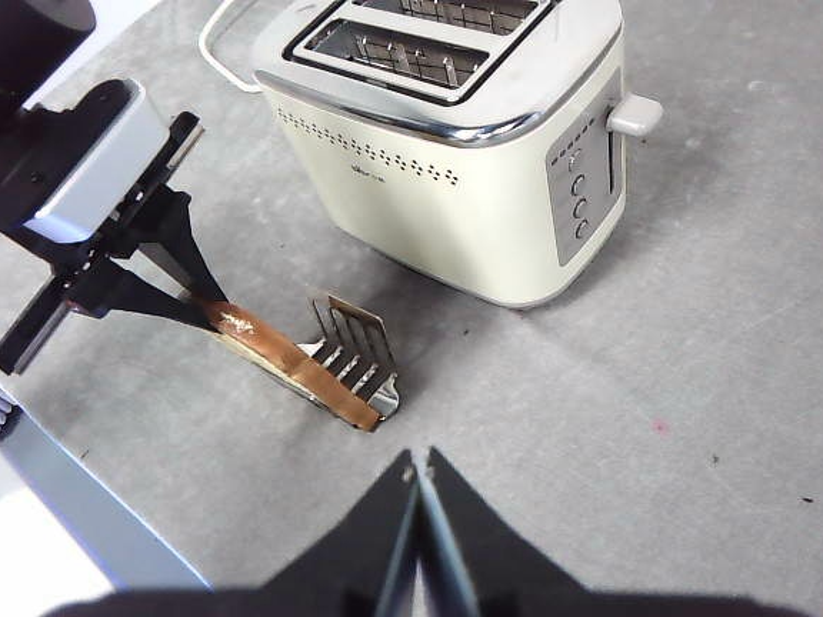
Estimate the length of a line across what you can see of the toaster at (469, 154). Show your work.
Actual size ≈ 24.5 cm
Edges: (296, 154), (626, 154)
Size in pixels = 626 - 296 = 330 px
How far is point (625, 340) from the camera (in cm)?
46.2
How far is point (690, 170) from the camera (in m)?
0.532
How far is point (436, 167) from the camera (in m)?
0.387
